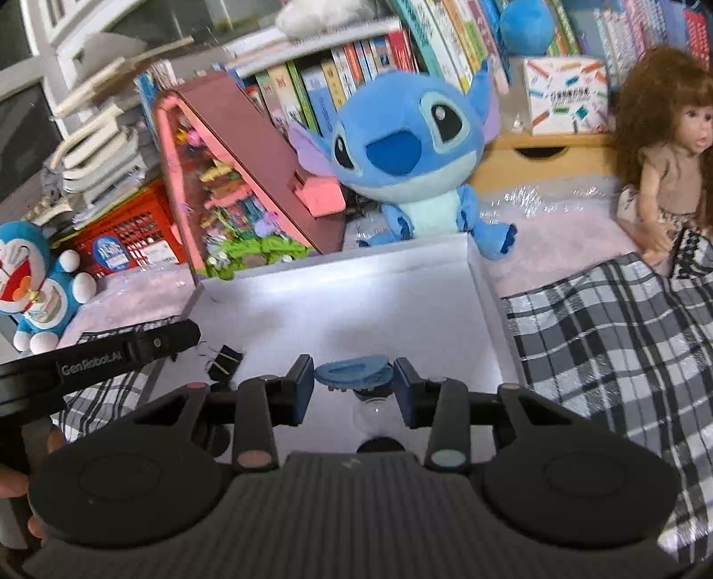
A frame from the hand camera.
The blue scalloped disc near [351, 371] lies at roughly 141 millimetres from the camera.
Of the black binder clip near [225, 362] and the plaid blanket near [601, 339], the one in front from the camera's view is the plaid blanket.
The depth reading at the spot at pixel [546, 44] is 253 millimetres.
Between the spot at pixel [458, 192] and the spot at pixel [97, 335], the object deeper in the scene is the spot at pixel [97, 335].
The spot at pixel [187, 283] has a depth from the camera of 414 millimetres.
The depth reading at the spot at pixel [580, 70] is 257 millimetres.
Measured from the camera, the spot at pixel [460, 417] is 72 millimetres away.
